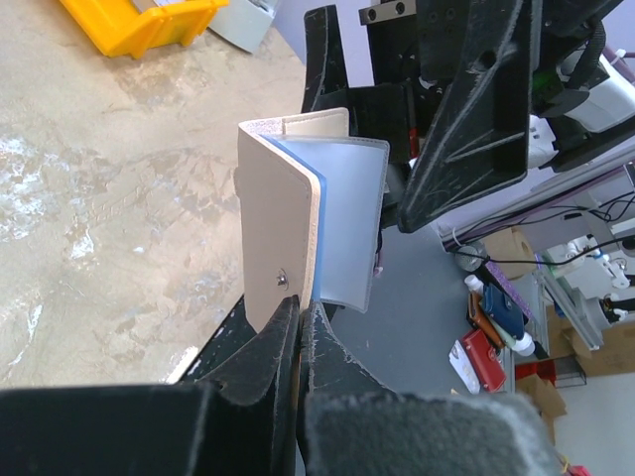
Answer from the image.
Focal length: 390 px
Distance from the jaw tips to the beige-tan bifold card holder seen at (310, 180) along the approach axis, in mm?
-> 22 mm
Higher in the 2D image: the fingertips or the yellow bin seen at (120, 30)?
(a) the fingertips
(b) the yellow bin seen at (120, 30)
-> (b)
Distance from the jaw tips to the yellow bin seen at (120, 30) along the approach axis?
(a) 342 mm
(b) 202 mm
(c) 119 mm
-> (a)
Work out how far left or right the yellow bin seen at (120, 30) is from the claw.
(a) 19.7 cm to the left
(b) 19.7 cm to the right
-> (a)
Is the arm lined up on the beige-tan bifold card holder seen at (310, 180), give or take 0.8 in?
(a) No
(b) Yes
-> (a)
